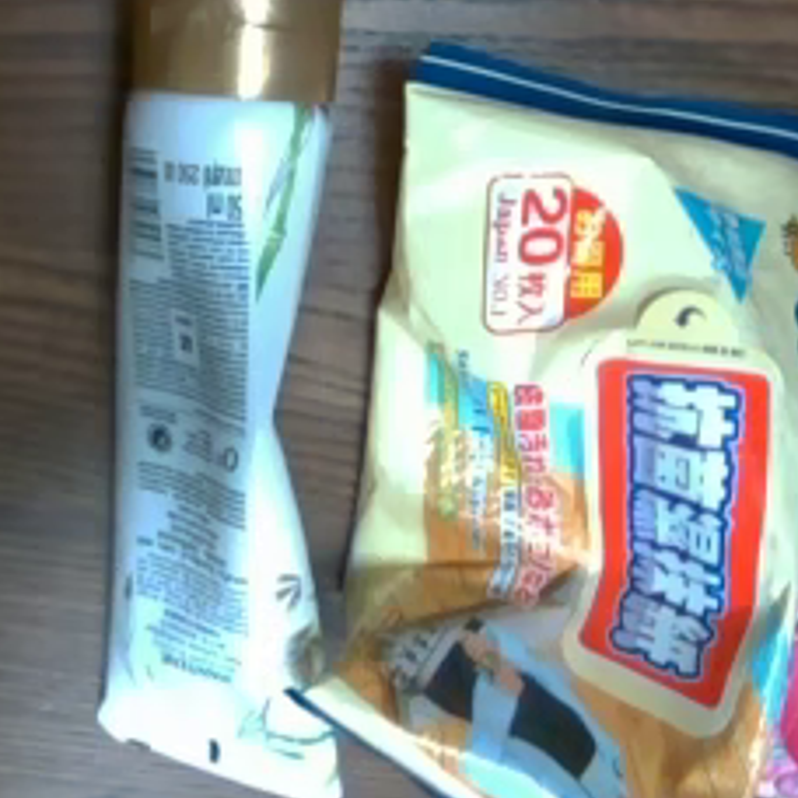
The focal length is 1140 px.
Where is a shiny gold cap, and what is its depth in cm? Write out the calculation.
Position in the image: (236, 40)
Edges: (135, 31), (338, 46)
Span in pixels = sqrt((338 - 135)^2 + (46 - 31)^2) = 204 px
True span ≈ 4.6 cm
Distance from the camera = focal length * true span / span in pixels = 1140 * 4.6 / 204 = 25.7 cm
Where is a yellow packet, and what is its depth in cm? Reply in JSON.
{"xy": [600, 372], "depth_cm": 28.0}
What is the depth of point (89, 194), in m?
0.297
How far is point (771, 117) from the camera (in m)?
0.307
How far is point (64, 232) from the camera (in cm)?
29.9
